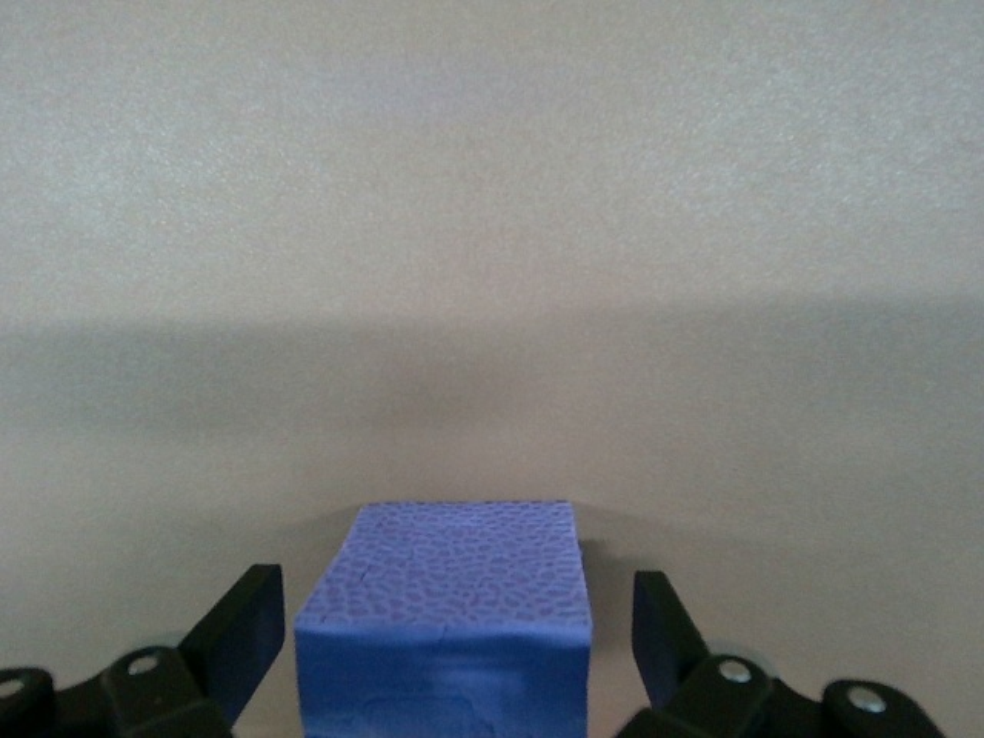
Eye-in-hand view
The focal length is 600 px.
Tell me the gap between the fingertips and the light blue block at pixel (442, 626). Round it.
It measures 0.06 meters.
